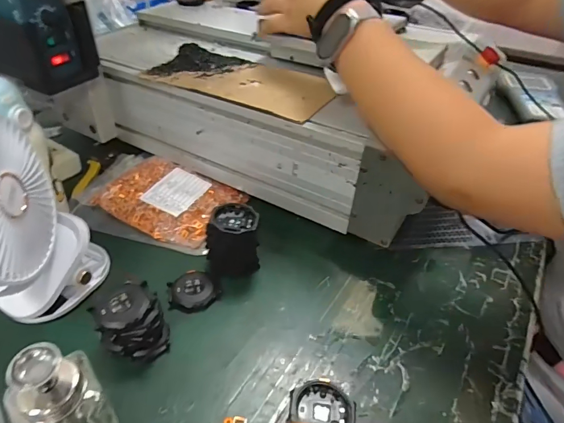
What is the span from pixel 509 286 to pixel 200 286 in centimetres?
33.8

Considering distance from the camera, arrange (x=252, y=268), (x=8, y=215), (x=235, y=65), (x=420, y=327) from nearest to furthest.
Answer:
1. (x=8, y=215)
2. (x=420, y=327)
3. (x=252, y=268)
4. (x=235, y=65)

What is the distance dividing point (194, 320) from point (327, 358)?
0.14 metres

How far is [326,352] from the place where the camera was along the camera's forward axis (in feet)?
1.22

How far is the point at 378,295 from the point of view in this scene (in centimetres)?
43.0

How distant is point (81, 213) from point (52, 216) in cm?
12.6

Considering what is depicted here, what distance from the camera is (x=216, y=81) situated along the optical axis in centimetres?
48.3

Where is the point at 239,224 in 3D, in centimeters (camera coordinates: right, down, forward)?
(-4.7, 1.4, 41.8)

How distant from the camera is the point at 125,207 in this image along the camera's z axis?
0.49m

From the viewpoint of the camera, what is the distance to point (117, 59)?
0.56 m

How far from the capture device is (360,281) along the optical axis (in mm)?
444

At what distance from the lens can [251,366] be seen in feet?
1.17

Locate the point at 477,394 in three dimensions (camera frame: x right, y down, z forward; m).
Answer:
(0.167, 0.158, 0.351)

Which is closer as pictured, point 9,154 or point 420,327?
point 9,154

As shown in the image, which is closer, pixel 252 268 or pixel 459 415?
pixel 459 415

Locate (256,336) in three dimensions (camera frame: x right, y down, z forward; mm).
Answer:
(-26, 123, 383)

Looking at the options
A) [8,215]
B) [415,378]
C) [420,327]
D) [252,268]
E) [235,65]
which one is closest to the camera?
[8,215]

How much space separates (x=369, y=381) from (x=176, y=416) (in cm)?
16.9

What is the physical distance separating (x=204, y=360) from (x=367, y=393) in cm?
14.7

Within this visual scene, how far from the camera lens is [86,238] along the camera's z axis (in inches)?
15.46

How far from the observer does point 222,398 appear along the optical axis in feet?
1.09

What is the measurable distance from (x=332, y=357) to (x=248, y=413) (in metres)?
0.09

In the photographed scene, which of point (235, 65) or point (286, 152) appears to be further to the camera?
point (235, 65)
